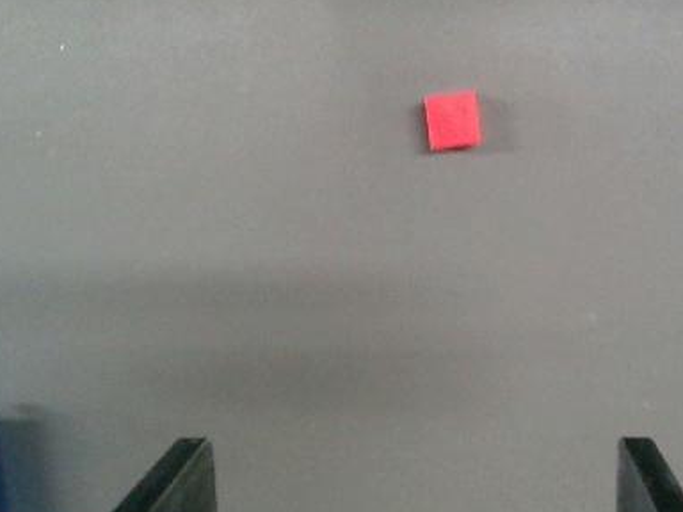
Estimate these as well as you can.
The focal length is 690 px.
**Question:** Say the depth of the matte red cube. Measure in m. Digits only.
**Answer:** 0.49

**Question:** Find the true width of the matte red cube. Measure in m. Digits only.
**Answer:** 0.04

